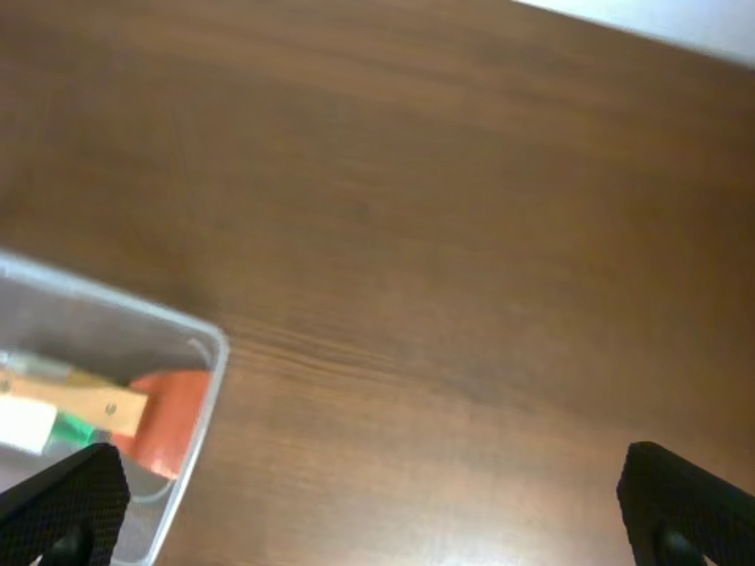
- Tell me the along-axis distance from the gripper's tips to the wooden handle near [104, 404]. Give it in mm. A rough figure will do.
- 260 mm in the pointing direction.
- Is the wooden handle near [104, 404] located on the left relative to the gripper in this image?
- yes
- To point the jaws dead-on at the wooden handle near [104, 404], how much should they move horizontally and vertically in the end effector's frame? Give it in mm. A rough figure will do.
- It's 211 mm to the left and 189 mm down.
